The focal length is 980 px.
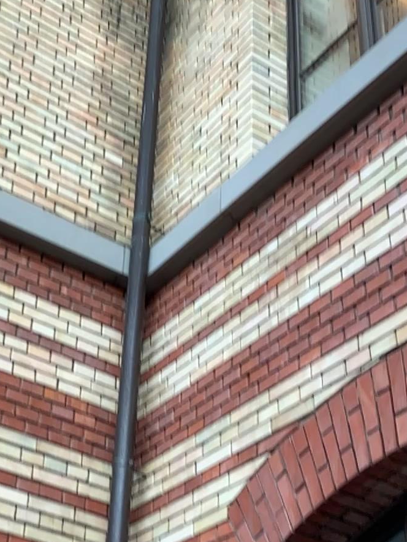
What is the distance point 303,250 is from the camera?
4251 mm

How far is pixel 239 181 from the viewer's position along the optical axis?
16.1ft

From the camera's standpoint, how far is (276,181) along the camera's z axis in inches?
185

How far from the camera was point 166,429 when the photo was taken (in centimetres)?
463

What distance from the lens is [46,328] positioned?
4.80 meters

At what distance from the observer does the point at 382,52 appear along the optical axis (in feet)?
13.8

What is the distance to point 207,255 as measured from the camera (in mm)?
4964

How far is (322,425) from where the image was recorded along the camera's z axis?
369cm

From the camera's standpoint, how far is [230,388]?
4.29 metres

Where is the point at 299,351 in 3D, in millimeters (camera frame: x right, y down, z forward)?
(385, 326, 3983)
